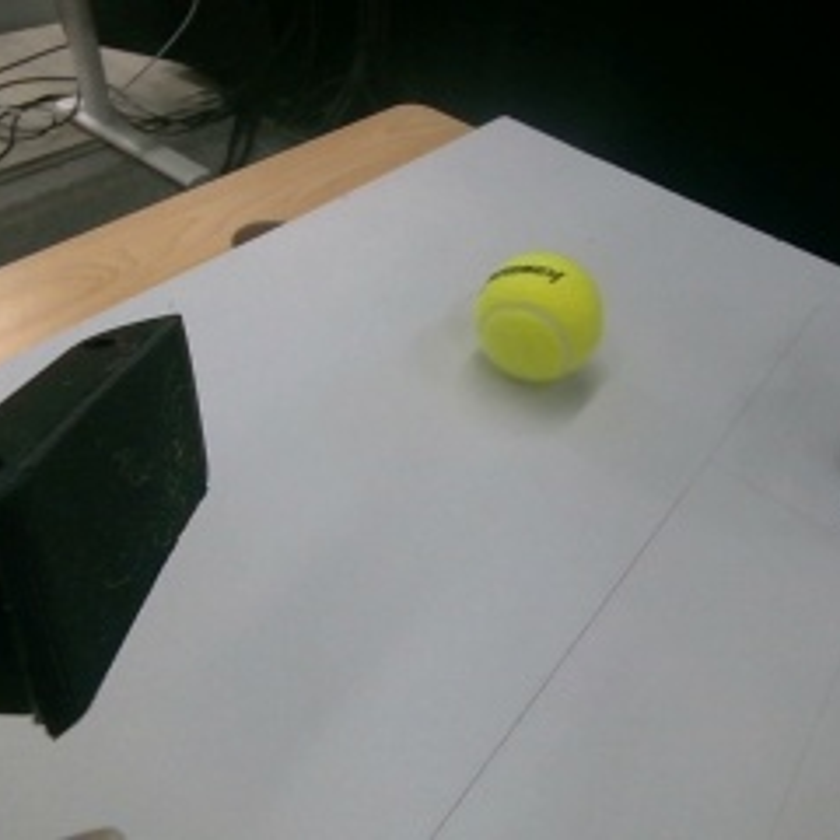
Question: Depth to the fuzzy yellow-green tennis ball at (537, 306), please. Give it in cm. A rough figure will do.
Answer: Around 37 centimetres.

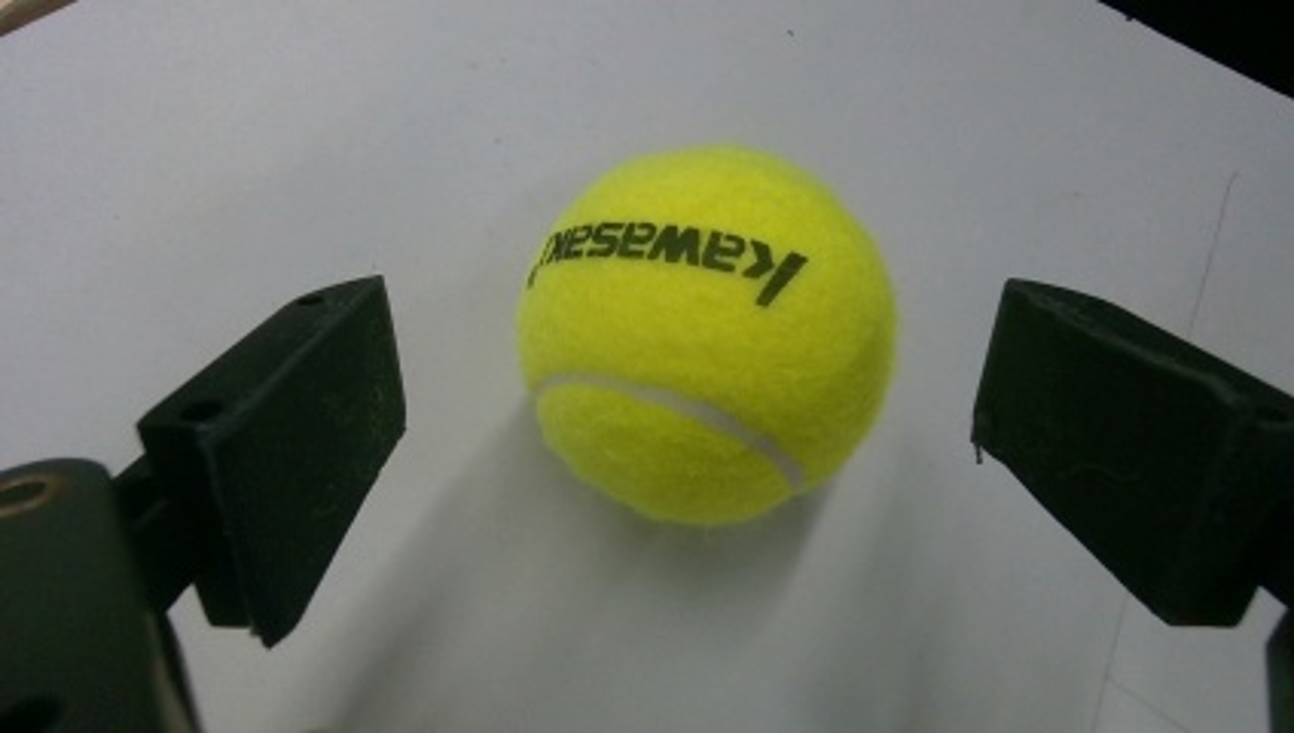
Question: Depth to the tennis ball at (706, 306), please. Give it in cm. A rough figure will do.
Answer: Around 9 centimetres.

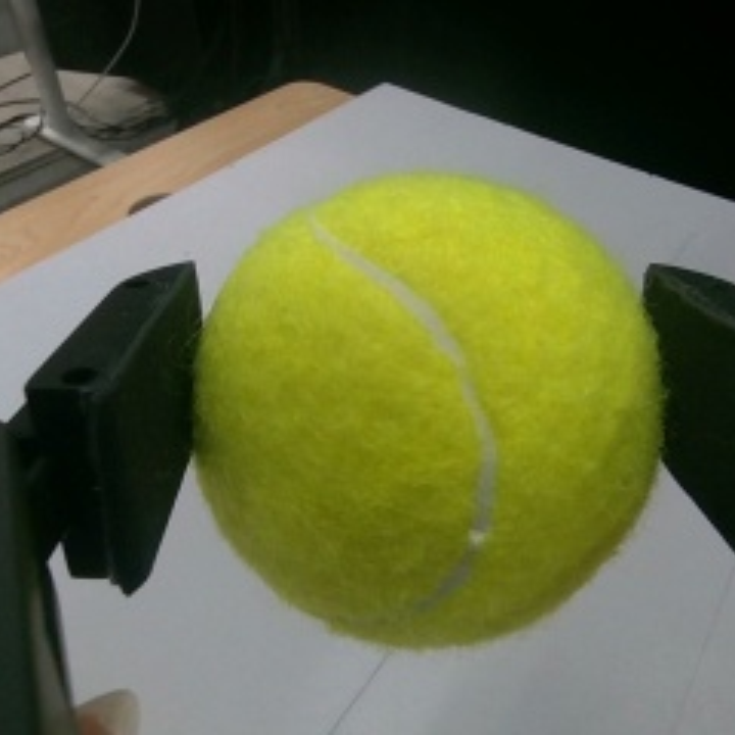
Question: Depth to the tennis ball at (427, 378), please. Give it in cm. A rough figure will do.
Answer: Around 8 centimetres.

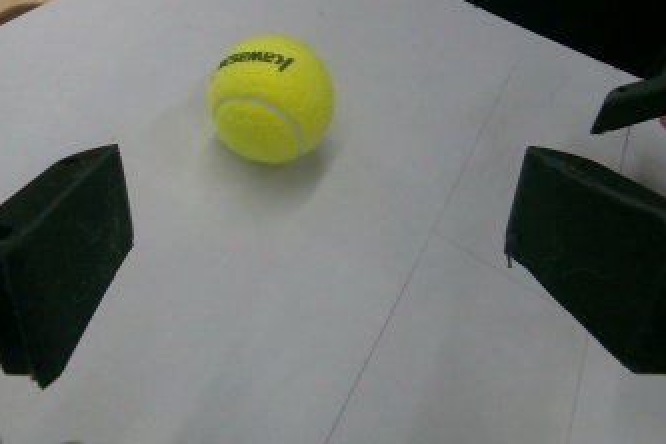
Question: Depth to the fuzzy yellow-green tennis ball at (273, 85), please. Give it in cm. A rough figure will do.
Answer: Around 20 centimetres.

